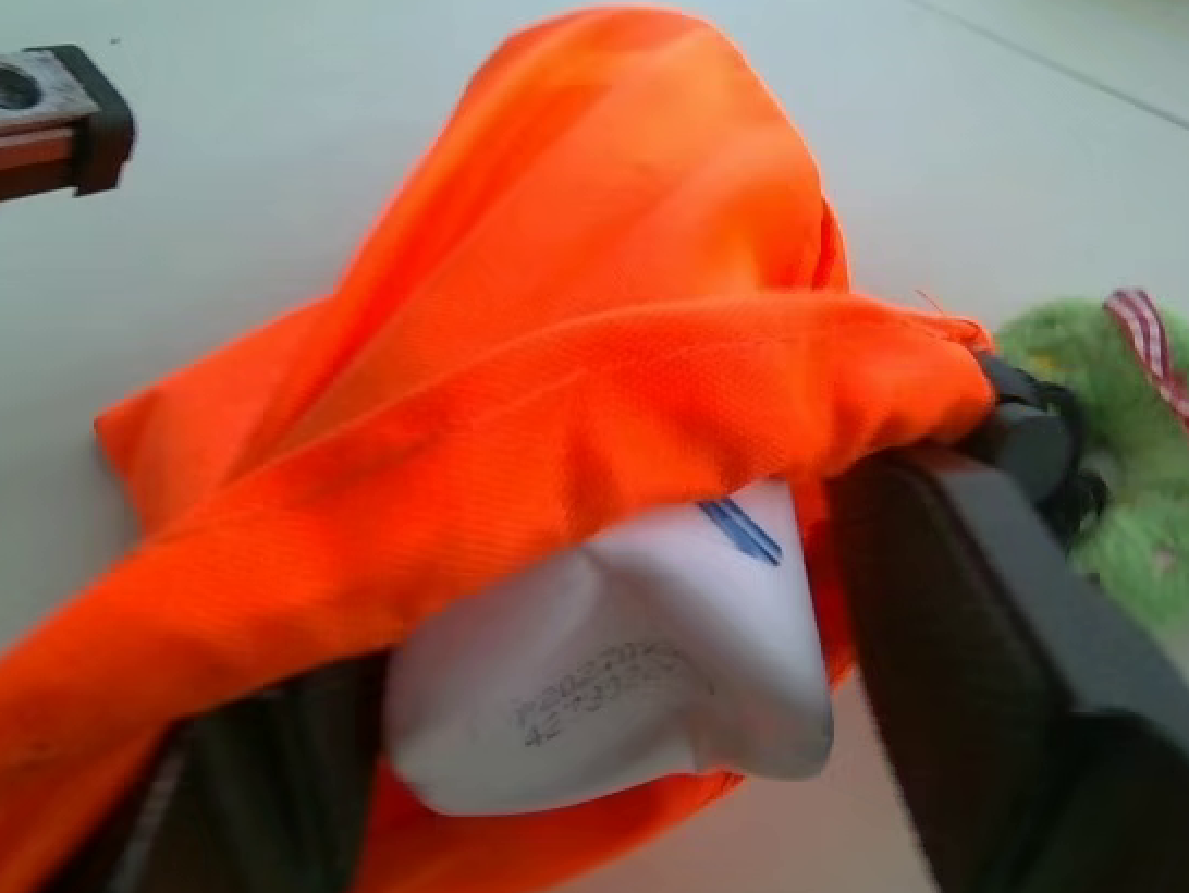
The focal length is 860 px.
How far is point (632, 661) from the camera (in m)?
0.072
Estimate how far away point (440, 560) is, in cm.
6.0
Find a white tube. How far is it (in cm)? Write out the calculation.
Location: (608, 671)
Edge pixels: (383, 709), (815, 623)
Span in the image = sqrt((815 - 383)^2 + (709 - 623)^2) = 440 px
True span: about 3.8 cm
Depth = focal length * true span / span in the image = 860 * 3.8 / 440 = 7.4 cm
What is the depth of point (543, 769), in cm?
7.9
